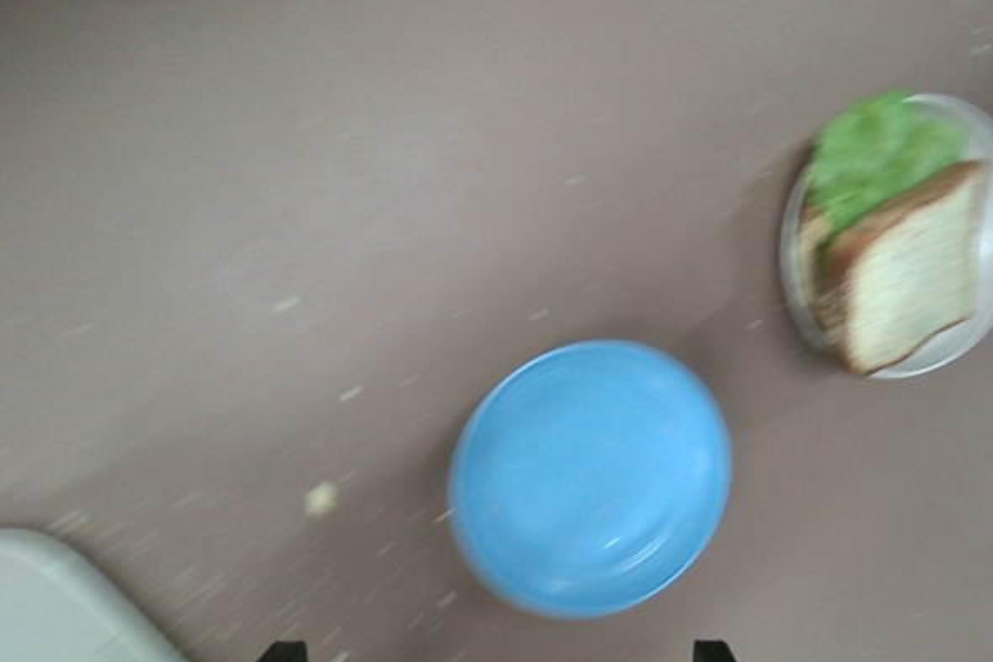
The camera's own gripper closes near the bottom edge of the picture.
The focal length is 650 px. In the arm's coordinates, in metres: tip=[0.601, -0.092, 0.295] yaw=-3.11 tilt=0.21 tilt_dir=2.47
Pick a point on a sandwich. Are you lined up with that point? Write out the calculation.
Sandwich: pixel (901, 256)
Where the gripper would land: (458, 404)
Gap right in the image ≈ 0.292 m
Gap up in the image ≈ 0.095 m
Image right, in the arm's axes = (cos(yaw), sin(yaw)) = (cos(-3.11), sin(-3.11)) = (-1.000, -0.032)
Image up, in the arm's axes = (-sin(yaw), cos(yaw)) = (0.032, -1.000)
Move = gap right * image right + gap up * image up = 0.292 * (-1.000, -0.032) + 0.095 * (0.032, -1.000) = (-0.289, -0.104) m
Goal = tip + move = (0.601, -0.092) + (-0.289, -0.104) = (0.312, -0.196) m
Length of the move = sqrt((-0.289)^2 + (-0.104)^2) = 0.307 m
Lined up (within 0.02 m)? 0.307 >= 0.02, so no
